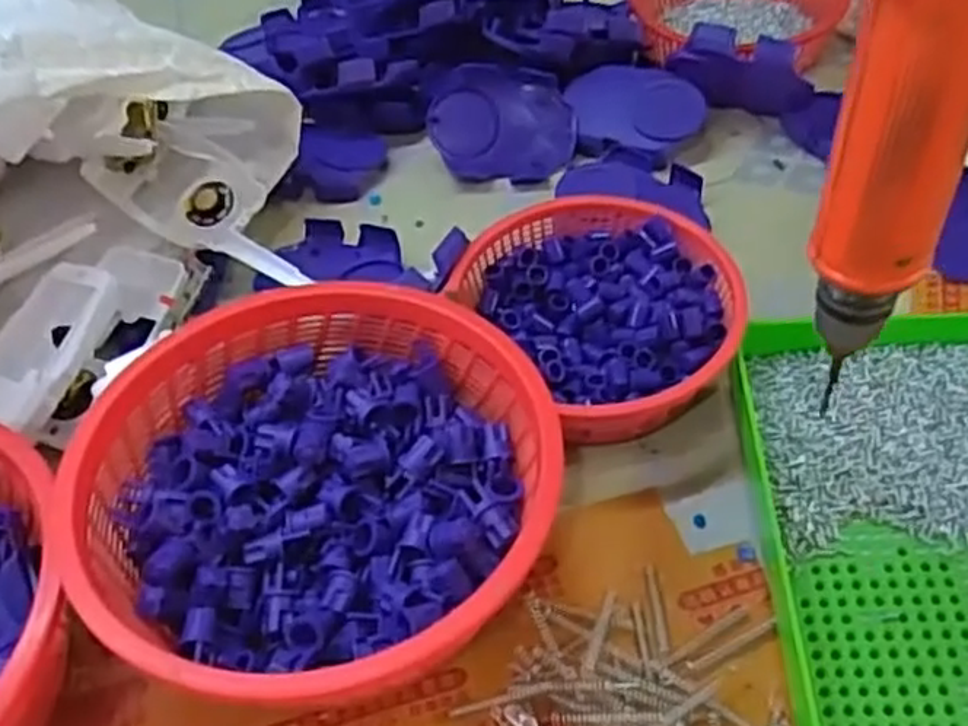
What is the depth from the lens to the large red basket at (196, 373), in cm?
38.3
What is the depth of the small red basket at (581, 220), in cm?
45.7
